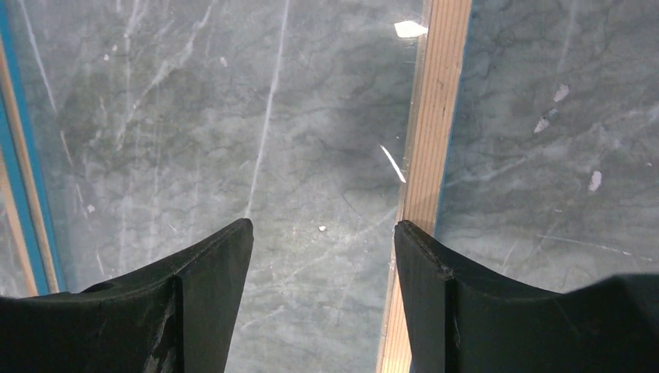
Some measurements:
In this image, the depth of the point at (x=234, y=112) is roughly 193 millimeters.
The distance separating the point at (x=318, y=129) and the point at (x=304, y=24) is roughly 52 millimeters.
The estimated depth of the point at (x=304, y=24) from the camera is 165 millimeters.
The point at (x=231, y=90) and the point at (x=604, y=43) differ in depth, and the closer of them is the point at (x=604, y=43).
Relative to the camera, the point at (x=61, y=71) sits at a depth of 238 millimeters.
